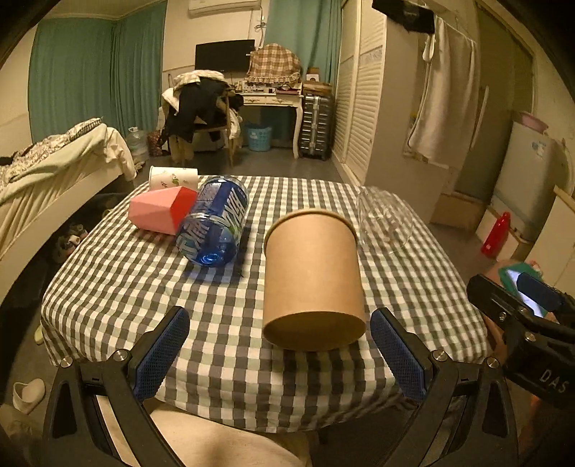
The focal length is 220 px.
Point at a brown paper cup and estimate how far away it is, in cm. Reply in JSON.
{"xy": [312, 277], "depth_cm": 13.6}
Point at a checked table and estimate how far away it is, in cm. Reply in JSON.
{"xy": [223, 374], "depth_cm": 14.5}
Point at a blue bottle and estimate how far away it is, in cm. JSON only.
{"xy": [216, 223], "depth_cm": 20.1}
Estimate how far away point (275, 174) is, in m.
1.885
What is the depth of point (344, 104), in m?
1.805
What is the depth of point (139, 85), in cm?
207.8
